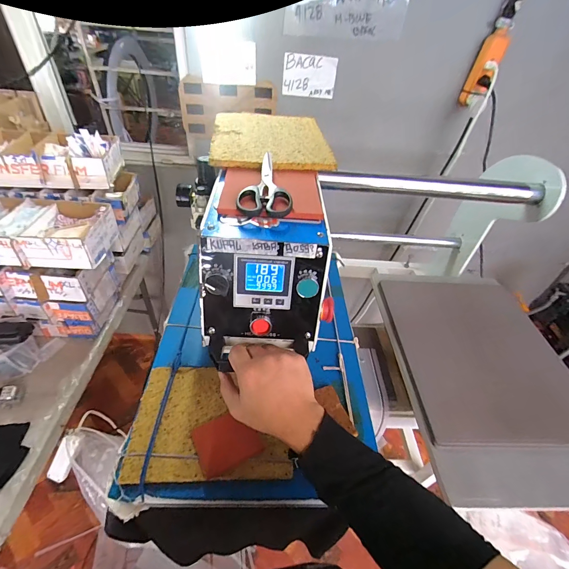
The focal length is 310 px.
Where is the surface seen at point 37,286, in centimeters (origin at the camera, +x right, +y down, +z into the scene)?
(-55.2, 0.5, 68.7)

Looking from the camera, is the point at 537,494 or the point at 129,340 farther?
the point at 129,340

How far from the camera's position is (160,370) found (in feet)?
1.864

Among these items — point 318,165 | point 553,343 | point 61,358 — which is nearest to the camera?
point 318,165

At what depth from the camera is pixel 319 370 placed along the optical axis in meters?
0.603

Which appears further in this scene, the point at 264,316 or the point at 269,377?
the point at 264,316

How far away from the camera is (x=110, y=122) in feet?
3.734

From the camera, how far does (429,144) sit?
3.422 ft

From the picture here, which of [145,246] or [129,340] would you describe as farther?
[129,340]

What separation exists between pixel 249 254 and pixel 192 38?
2.735ft

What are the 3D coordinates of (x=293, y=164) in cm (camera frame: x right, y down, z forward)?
(1.4, -19.1, 48.6)

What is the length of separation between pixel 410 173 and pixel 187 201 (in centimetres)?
89.0

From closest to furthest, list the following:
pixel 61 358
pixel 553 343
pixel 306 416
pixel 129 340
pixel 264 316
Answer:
pixel 306 416 < pixel 264 316 < pixel 61 358 < pixel 553 343 < pixel 129 340

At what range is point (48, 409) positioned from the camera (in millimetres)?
690

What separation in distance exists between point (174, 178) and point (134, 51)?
0.750 metres

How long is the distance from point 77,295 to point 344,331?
2.017 feet

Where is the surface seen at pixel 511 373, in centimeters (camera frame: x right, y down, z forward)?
(65.5, 25.5, 88.5)

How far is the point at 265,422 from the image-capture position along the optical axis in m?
0.339

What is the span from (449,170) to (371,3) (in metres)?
0.524

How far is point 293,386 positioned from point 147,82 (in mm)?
1652

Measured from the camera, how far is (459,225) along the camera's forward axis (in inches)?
40.59

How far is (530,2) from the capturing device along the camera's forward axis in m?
1.152

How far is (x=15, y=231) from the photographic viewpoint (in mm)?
647
